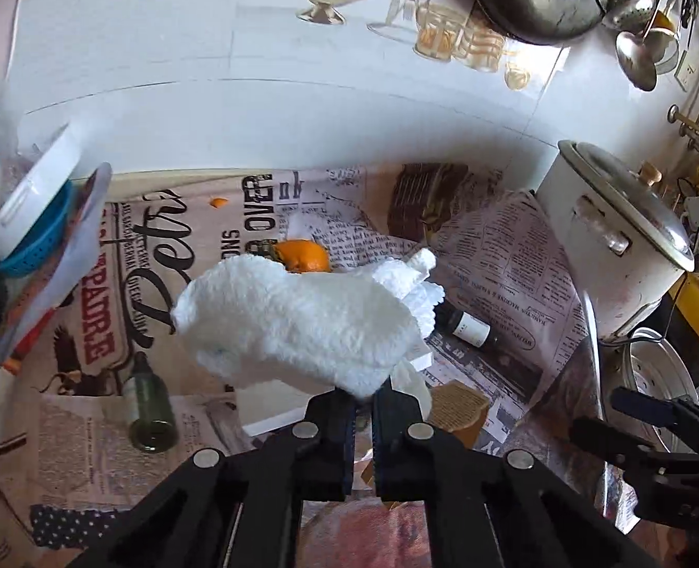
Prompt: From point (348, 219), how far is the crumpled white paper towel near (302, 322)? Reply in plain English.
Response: Best guess: 0.360 metres.

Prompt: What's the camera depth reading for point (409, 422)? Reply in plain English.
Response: That's 0.083 metres.

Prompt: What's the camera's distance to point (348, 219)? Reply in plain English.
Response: Looks like 0.442 metres.

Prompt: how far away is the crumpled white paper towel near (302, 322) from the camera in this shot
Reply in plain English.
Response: About 0.097 metres from the camera.

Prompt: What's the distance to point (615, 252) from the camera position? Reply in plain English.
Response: Around 0.256 metres.

